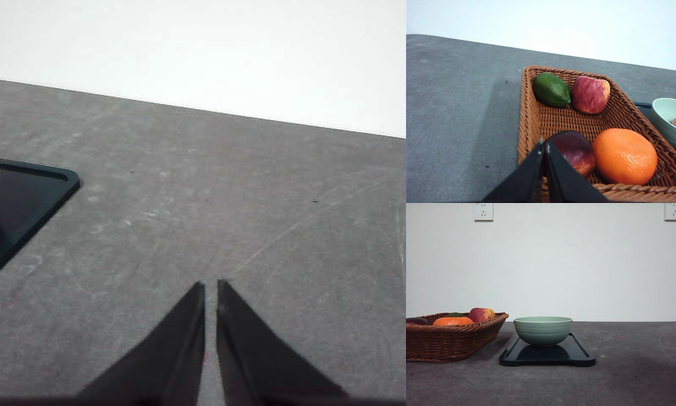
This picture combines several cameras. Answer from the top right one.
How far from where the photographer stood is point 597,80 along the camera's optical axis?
352 millimetres

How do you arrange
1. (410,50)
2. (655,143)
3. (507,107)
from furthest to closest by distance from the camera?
(410,50)
(507,107)
(655,143)

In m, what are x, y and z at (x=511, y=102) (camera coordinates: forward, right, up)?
(0.390, -0.072, -0.003)

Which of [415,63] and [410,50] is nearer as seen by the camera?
[415,63]

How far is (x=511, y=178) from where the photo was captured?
8.2cm

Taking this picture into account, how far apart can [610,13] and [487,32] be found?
0.433 m

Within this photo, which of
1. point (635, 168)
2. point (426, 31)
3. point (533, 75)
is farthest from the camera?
point (426, 31)

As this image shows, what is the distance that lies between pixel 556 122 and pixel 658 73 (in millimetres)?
609

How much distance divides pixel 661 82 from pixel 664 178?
0.514 meters

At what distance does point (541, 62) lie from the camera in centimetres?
62.7

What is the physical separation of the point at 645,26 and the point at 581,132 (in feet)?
1.919

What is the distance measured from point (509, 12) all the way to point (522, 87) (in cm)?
42.0

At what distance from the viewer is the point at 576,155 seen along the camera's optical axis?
0.669 ft

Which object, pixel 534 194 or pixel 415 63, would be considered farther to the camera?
pixel 415 63

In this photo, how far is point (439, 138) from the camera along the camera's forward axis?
276mm

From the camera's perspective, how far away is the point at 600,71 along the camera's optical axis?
654 mm

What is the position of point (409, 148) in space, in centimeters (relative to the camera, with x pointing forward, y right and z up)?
(25.3, -18.0, -6.2)

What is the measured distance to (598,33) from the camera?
2.313ft

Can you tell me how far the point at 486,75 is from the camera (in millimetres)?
477

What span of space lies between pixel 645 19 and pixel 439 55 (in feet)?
2.258

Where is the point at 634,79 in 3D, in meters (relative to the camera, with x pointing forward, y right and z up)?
(0.638, 0.292, 0.071)

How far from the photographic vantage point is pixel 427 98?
0.351 metres

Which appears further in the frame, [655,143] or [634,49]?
[634,49]
